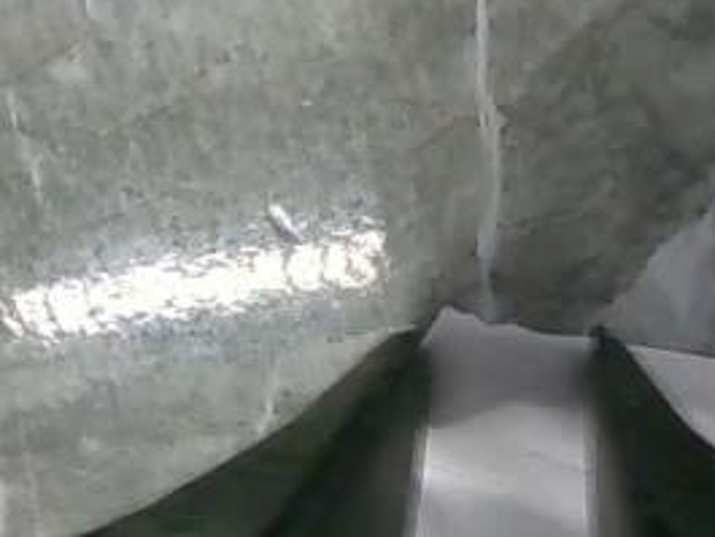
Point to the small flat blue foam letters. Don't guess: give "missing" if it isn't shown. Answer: missing
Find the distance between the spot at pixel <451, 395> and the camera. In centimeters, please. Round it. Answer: 15 centimeters.
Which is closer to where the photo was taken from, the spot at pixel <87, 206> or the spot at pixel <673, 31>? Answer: The spot at pixel <673, 31>.
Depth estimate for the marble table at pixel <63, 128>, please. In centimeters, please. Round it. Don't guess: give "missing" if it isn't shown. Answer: 15 centimeters.
